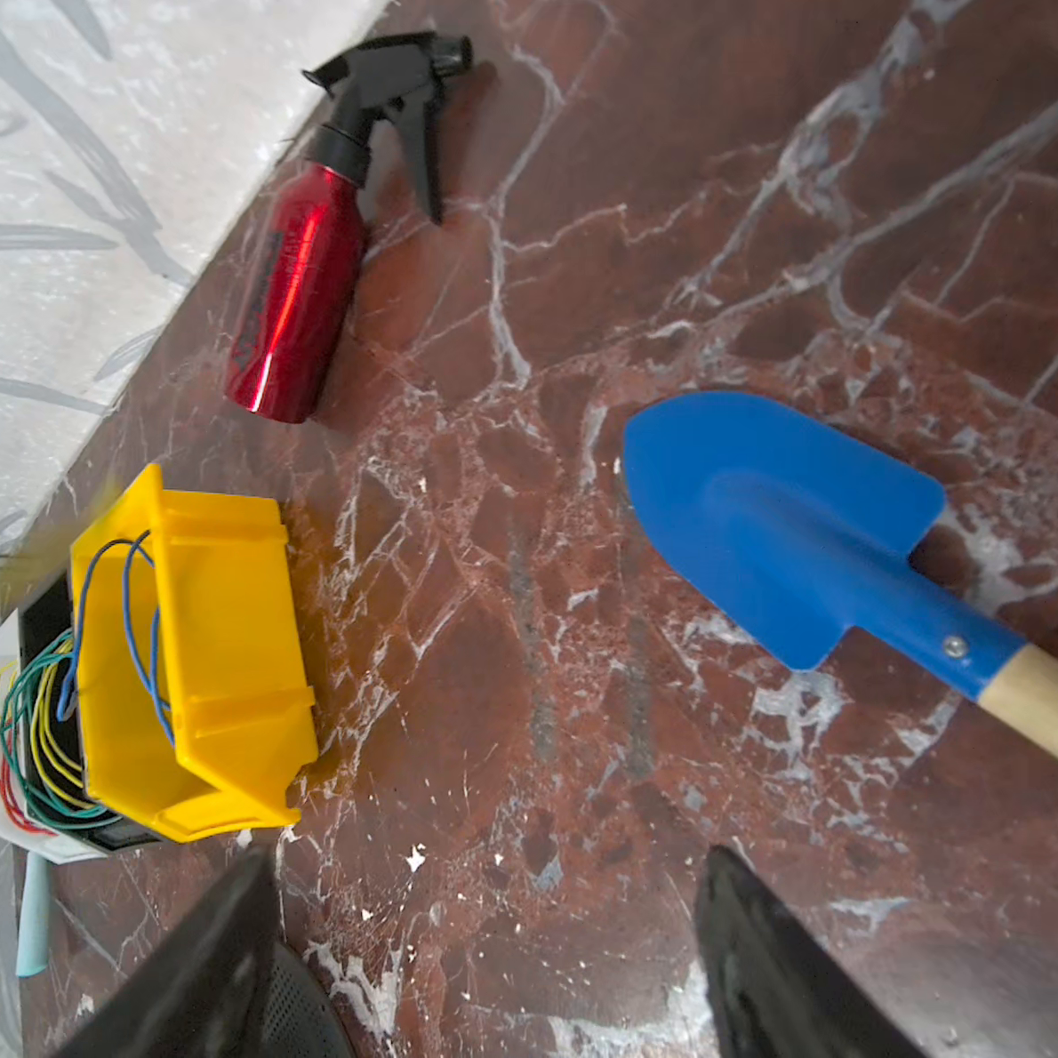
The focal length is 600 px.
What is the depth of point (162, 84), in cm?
36.9
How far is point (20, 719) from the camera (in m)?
0.431
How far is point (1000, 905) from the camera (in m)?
0.152
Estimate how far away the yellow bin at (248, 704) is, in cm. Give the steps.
Actual span ≈ 18.6 cm
Edges: (176, 491), (206, 835)
Span in pixels = √((206 − 176)² + (835 − 491)²) = 345 px
Depth = focal length × actual span ÷ span in pixels = 600 × 18.6 ÷ 345 = 32.3 cm
